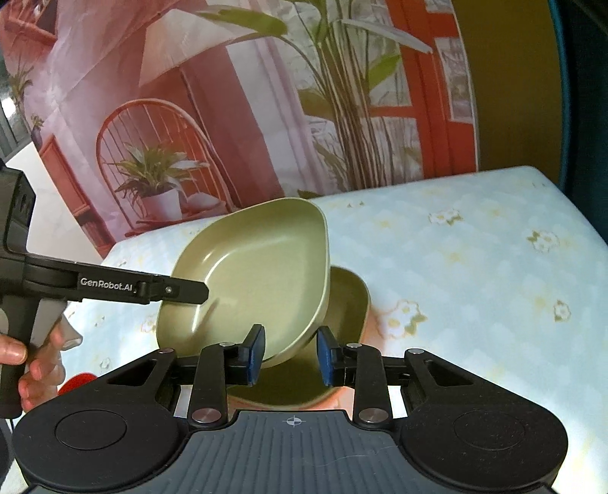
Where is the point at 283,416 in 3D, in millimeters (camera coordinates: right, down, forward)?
(-2, 35, 60)

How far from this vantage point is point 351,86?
0.399 metres

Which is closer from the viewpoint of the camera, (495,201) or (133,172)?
(495,201)

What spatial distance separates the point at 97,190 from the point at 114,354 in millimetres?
636

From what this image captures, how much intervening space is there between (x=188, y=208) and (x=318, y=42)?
1.614 feet

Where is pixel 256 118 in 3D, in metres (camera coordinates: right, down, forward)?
(-0.071, -0.280, 0.484)

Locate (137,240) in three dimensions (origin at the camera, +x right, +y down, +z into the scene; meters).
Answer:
(-0.393, -0.067, 0.637)

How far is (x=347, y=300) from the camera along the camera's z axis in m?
0.255

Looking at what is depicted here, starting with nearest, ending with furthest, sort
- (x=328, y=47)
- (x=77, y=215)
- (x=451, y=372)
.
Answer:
(x=451, y=372)
(x=328, y=47)
(x=77, y=215)

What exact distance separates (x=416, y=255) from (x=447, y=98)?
0.979 ft

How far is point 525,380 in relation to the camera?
151 mm

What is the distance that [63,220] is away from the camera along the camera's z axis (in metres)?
0.872

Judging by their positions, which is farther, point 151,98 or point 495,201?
point 151,98

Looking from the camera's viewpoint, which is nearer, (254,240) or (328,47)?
(254,240)

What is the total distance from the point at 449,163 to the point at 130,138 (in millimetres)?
706

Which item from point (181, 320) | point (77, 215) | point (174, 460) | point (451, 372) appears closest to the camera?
point (174, 460)

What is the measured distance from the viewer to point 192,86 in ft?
1.490

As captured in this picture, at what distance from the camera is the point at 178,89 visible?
1.513 feet

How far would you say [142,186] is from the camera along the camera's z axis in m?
0.664

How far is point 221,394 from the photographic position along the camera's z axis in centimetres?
6.5

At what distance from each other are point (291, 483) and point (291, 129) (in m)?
0.533

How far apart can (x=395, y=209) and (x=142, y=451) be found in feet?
1.318

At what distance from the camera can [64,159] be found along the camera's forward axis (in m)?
0.655
